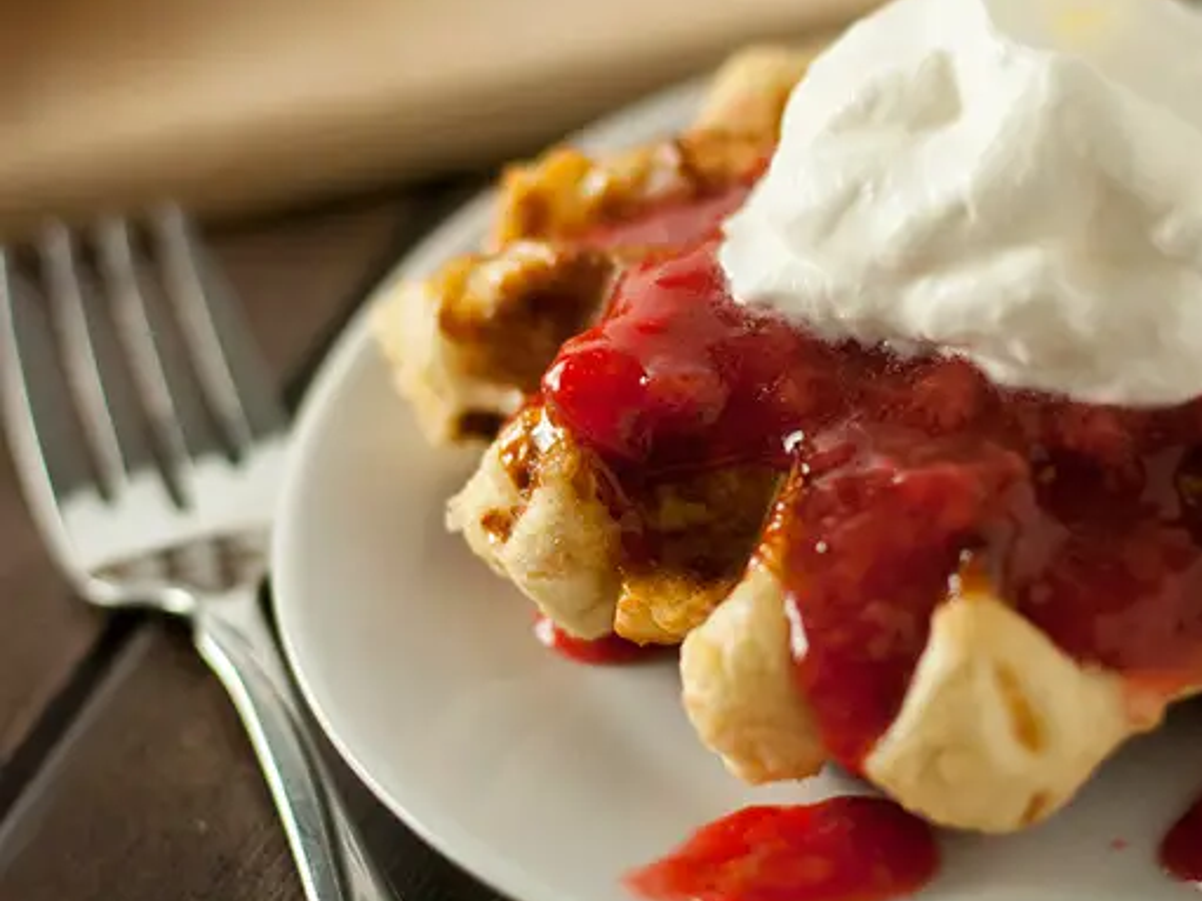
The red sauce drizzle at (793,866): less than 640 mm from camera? yep
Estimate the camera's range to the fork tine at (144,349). 423 mm
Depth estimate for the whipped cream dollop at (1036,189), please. 327 mm
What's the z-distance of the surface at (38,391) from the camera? 409 mm
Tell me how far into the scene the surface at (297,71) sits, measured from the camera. 463 mm
